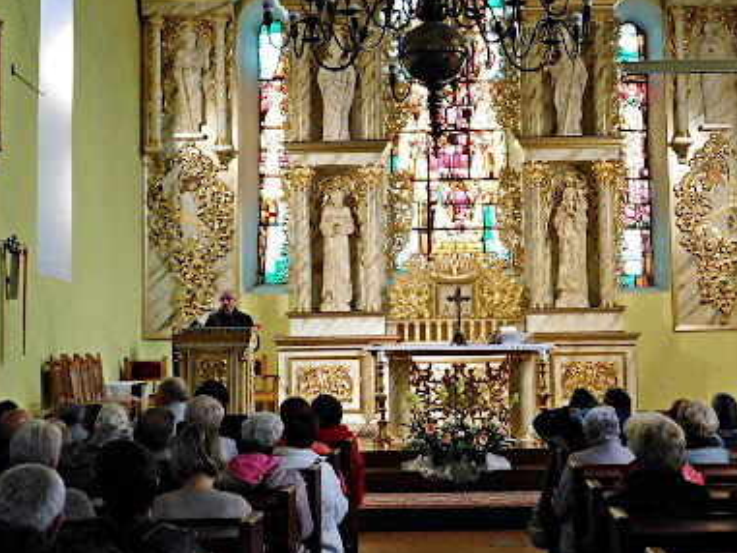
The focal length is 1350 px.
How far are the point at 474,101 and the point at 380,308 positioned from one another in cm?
263

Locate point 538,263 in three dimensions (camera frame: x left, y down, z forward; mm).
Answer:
(-1797, -132, 14221)

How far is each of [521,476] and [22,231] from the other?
428cm

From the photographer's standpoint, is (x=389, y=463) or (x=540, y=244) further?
(x=540, y=244)

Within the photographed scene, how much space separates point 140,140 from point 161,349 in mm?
2293

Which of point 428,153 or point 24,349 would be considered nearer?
point 24,349

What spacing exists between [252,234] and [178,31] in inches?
93.9

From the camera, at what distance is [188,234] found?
14822mm

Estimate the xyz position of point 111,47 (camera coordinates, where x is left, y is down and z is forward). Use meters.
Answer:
(2.58, -2.30, 13.56)

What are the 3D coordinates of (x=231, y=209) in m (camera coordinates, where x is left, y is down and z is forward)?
(1.50, -0.73, 14.77)

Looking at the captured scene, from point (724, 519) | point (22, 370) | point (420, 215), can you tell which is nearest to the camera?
point (724, 519)

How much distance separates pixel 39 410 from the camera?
35.8 feet

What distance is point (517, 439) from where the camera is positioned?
11898 millimetres

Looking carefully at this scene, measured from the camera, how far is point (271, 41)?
15012mm

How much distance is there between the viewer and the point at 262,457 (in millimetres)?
5551

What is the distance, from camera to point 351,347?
555 inches

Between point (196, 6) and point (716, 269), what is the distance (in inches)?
250

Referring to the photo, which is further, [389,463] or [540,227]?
[540,227]

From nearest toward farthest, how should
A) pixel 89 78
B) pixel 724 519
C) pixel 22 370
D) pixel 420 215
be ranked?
pixel 724 519 → pixel 22 370 → pixel 89 78 → pixel 420 215

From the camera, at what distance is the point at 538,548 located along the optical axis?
7532 millimetres

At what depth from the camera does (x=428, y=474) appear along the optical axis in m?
9.95

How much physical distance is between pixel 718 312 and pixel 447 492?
571 cm

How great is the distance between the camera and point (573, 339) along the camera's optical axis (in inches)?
549
